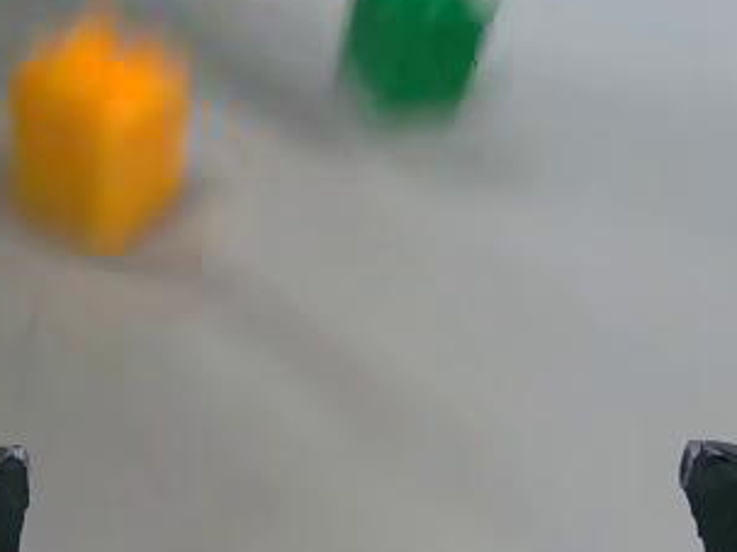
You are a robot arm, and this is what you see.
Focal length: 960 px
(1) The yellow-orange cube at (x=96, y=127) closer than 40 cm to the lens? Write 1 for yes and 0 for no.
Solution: 1
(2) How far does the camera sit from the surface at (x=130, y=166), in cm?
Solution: 22.4 cm.
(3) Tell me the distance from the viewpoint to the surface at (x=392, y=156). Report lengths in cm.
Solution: 28.0 cm.
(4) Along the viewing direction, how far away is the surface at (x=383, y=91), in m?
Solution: 0.293 m.
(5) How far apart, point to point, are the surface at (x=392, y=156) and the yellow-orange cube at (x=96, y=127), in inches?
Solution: 3.7 in.
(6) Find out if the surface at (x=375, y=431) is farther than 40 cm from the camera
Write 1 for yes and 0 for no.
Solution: 0
